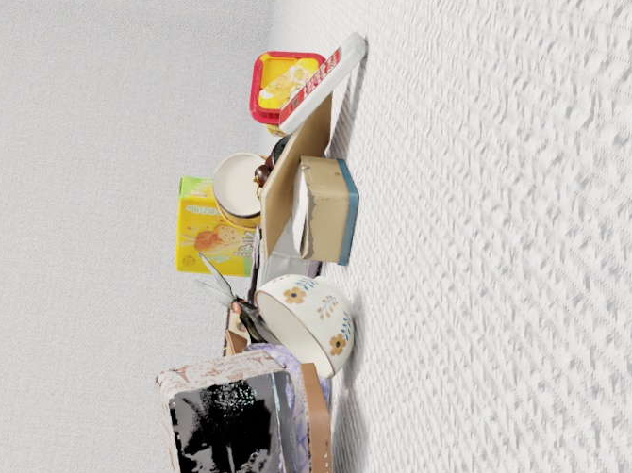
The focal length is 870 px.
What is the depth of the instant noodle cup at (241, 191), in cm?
129.0
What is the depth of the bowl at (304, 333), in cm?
85.6
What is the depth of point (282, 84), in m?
1.273
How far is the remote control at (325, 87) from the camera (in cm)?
100.2
